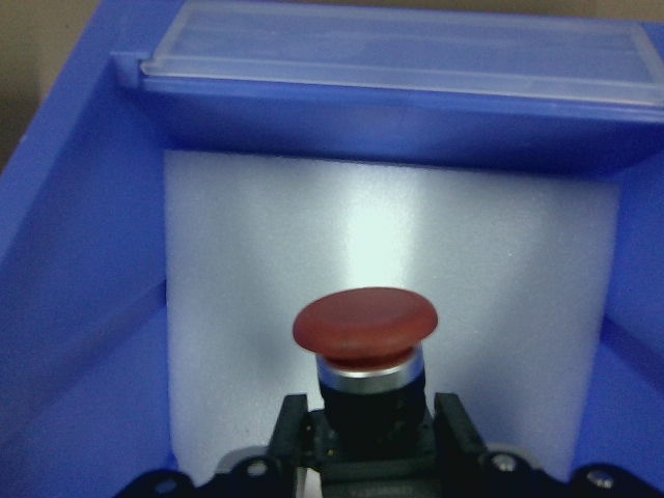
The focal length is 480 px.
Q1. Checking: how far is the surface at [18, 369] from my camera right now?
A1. Close to 11.5 cm.

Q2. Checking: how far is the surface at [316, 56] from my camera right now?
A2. Close to 14.9 cm.

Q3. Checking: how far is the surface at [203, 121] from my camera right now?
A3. Close to 16.6 cm.

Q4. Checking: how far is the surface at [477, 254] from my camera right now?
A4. Close to 19.1 cm.

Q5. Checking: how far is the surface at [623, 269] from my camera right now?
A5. Close to 17.9 cm.

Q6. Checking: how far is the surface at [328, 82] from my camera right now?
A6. Close to 14.4 cm.

